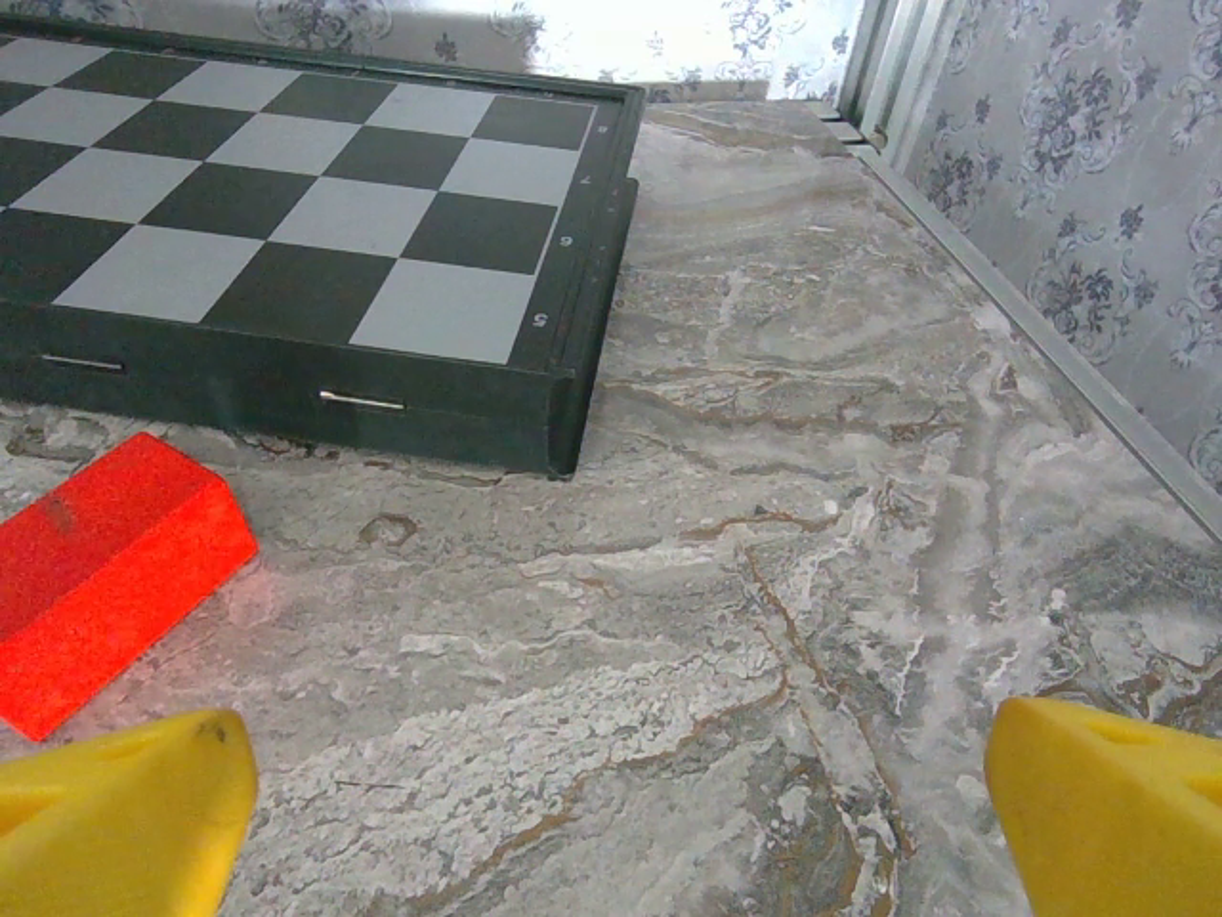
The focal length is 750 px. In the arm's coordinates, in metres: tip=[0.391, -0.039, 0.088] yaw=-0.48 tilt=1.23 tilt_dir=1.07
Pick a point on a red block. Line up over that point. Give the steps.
Red block: pixel (105, 564)
Where the gripper would land: (601, 902)
Error right in the picture ≈ -0.104 m
Error up in the picture ≈ 0.053 m
Picture right, in the arm's axes = (cos(yaw), sin(yaw)) = (cos(-0.48), sin(-0.48)) = (0.887, -0.462)
Picture up, in the arm's axes = (-sin(yaw), cos(yaw)) = (0.462, 0.887)
Move = error right × picture right + error up × picture up = -0.104 × (0.887, -0.462) + 0.053 × (0.462, 0.887) = (-0.068, 0.095) m
Goal = tip + move = (0.391, -0.039) + (-0.068, 0.095) = (0.323, 0.056) m
Length of the move = √((-0.068)² + 0.095²) = 0.117 m
Lined up to begin with (within 0.02 m)? 0.117 ≥ 0.02, so no
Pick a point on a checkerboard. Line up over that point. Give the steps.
Checkerboard: pixel (287, 211)
Where the gripper would land: (601, 902)
Error right in the picture ≈ -0.099 m
Error up in the picture ≈ 0.175 m
Picture right, in the arm's axes = (cos(yaw), sin(yaw)) = (cos(-0.48), sin(-0.48)) = (0.887, -0.462)
Picture up, in the arm's axes = (-sin(yaw), cos(yaw)) = (0.462, 0.887)
Move = error right × picture right + error up × picture up = -0.099 × (0.887, -0.462) + 0.175 × (0.462, 0.887) = (-0.007, 0.201) m
Goal = tip + move = (0.391, -0.039) + (-0.007, 0.201) = (0.384, 0.162) m
Length of the move = √((-0.007)² + 0.201²) = 0.201 m
Lined up to begin with (within 0.02 m)? 0.201 ≥ 0.02, so no
